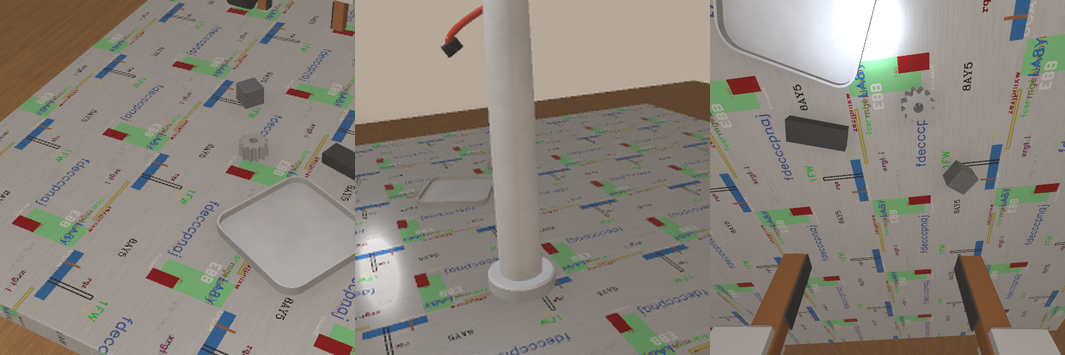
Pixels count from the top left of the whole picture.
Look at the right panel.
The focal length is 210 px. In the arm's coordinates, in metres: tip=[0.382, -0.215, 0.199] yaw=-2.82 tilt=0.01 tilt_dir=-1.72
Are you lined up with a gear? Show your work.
Gear: at (921, 109)
Where the gripper would land: (884, 134)
Offset right in the image ≈ 0.042 m
Offset up in the image ≈ 0.038 m
Image right, in the arm's axes = (cos(yaw), sin(yaw)) = (cos(-2.82), sin(-2.82)) = (-0.949, -0.316)
Image up, in the arm's axes = (-sin(yaw), cos(yaw)) = (0.316, -0.949)
Move = offset right × image right + offset up × image up = 0.042 × (-0.949, -0.316) + 0.038 × (0.316, -0.949) = (-0.028, -0.049) m
Target = tip + move = (0.382, -0.215) + (-0.028, -0.049) = (0.354, -0.264) m
Distance to move = √((-0.028)² + (-0.049)²) = 0.056 m
Lined up (within 0.02 m)? 0.056 ≥ 0.02, so no
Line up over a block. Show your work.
Block: at (816, 133)
Where the gripper would land: (884, 134)
Offset right in the image ≈ -0.083 m
Offset up in the image ≈ 0.007 m
Image right, in the arm's axes = (cos(yaw), sin(yaw)) = (cos(-2.82), sin(-2.82)) = (-0.949, -0.316)
Image up, in the arm's axes = (-sin(yaw), cos(yaw)) = (0.316, -0.949)
Move = offset right × image right + offset up × image up = -0.083 × (-0.949, -0.316) + 0.007 × (0.316, -0.949) = (0.081, 0.020) m
Target = tip + move = (0.382, -0.215) + (0.081, 0.020) = (0.463, -0.195) m
Distance to move = √(0.081² + 0.020²) = 0.083 m
Lined up before moving (within 0.02 m)? 0.083 ≥ 0.02, so no
